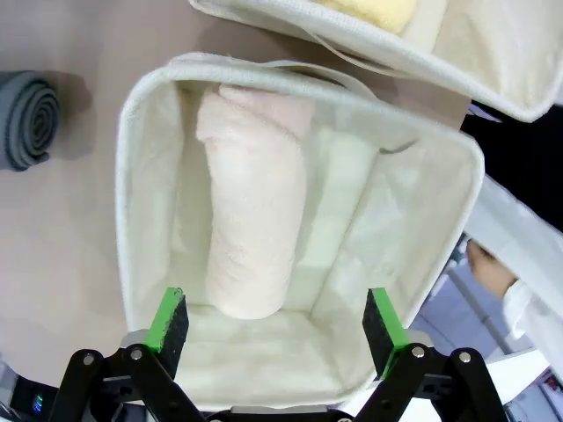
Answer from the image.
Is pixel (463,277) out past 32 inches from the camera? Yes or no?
Yes.
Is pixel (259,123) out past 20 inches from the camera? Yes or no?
No.
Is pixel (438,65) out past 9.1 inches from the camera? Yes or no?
No.
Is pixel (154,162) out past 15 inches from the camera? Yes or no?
No.
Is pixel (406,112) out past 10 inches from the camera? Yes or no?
No.
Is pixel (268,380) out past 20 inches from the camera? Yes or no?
No.
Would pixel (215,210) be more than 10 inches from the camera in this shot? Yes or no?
No.
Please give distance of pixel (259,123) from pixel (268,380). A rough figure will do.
~10 inches.
